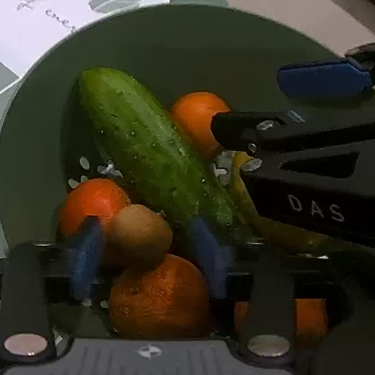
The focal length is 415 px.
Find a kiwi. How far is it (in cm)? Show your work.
Pixel: (142, 235)
Edge pixels: (117, 212), (158, 265)
Span in the image = √((158 - 117)² + (265 - 212)²) = 67 px
Actual span ≈ 2.8 cm
Depth = focal length × actual span / span in the image = 415 × 2.8 / 67 = 17.3 cm
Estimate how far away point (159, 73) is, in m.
0.23
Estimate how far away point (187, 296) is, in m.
0.16
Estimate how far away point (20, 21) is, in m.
0.31
